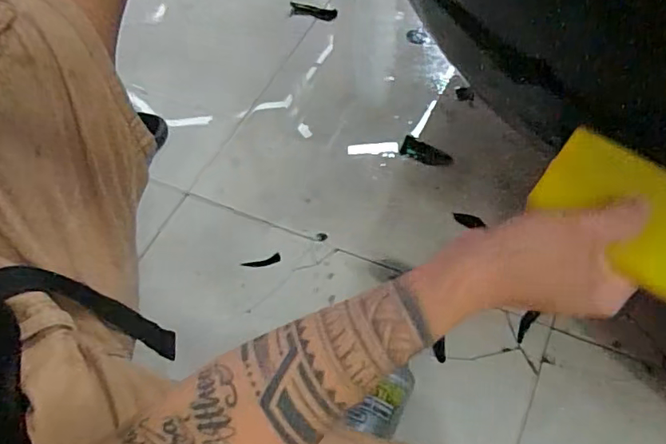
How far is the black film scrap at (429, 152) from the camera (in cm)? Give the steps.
Endpoints: (402, 140), (451, 164)
Real span ≈ 9.2 cm
Span in pixels = √((451 − 402)² + (164 − 140)²) = 55 px
Focal length ≈ 530 px
Distance from the camera = focal length × real span / span in pixels = 530 × 9.2 / 55 = 88.7 cm
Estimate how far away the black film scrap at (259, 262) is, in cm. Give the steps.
Endpoints: (242, 266), (280, 255)
Real span ≈ 6.1 cm
Span in pixels = √((280 − 242)² + (266 − 255)²) = 40 px
Distance from the camera = focal length × real span / span in pixels = 530 × 6.1 / 40 = 80.8 cm
